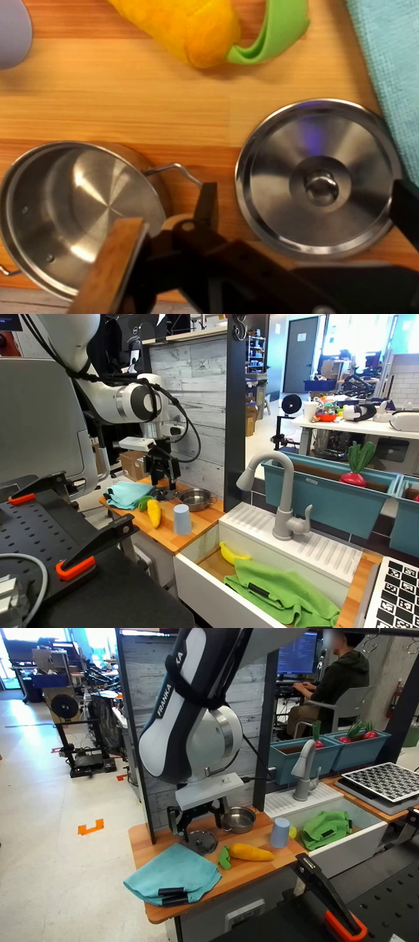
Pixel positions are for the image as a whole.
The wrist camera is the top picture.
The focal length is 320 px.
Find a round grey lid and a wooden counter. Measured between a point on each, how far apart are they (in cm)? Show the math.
Round grey lid: pixel (278, 201), depth ≈ 19.5 cm
Wooden counter: pixel (169, 104), depth ≈ 19.0 cm
Difference in the image plane ≈ 8.7 cm
Depth difference = 19.5 - 19.0 = 0.5 cm
Distance = √(difference in the image plane² + depth difference²) = √(8.7² + 0.5²) = 8.7 cm
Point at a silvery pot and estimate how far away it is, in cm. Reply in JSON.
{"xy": [82, 209], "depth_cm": 21.3}
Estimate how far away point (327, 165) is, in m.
0.186
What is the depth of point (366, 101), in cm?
17.7
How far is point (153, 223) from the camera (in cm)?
20.8
